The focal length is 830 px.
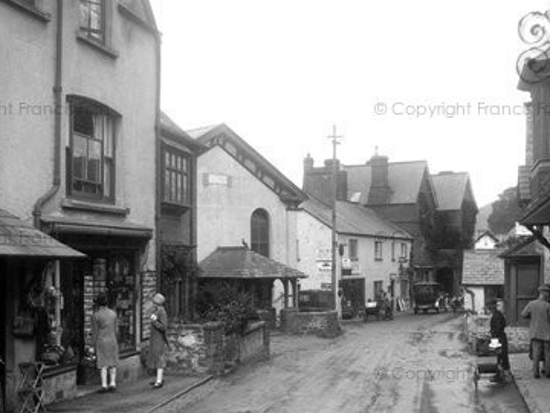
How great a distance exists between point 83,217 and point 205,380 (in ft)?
14.4

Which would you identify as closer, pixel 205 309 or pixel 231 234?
pixel 205 309

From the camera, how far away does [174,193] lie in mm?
21018

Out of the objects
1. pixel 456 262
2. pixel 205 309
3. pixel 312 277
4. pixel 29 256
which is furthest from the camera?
pixel 456 262

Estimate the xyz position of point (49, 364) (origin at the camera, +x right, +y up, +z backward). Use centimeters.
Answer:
(-369, -259, -1344)

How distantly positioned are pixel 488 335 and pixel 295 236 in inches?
590

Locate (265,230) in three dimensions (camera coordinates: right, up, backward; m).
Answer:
(-0.44, -1.06, -36.89)

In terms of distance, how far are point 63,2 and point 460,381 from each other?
10783 millimetres

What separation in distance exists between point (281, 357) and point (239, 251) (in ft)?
27.2

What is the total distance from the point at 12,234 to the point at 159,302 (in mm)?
4667

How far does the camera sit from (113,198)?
1622cm

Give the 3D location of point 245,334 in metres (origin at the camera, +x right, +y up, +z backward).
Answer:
(-0.74, -3.19, -20.58)

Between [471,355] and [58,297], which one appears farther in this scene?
[471,355]

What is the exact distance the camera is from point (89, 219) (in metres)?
15.0

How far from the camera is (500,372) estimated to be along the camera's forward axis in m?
16.5

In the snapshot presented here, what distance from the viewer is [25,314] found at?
12.9 meters

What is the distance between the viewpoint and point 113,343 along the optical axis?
48.4 ft

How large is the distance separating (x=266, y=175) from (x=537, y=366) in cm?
2117

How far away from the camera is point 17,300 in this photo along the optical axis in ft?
42.2

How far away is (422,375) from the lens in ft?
59.9

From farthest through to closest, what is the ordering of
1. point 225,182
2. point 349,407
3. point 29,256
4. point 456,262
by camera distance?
point 456,262
point 225,182
point 349,407
point 29,256

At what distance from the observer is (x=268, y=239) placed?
1452 inches

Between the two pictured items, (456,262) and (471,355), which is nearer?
(471,355)
